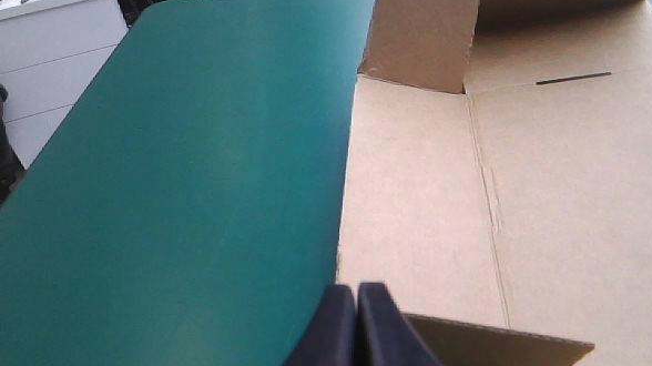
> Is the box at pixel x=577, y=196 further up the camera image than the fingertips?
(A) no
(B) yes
(B) yes
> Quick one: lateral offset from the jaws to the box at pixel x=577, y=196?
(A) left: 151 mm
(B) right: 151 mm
(B) right: 151 mm
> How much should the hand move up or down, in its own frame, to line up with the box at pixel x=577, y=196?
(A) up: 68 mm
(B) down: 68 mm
(B) down: 68 mm
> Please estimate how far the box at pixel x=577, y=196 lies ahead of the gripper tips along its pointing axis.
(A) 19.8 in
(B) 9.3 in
(B) 9.3 in
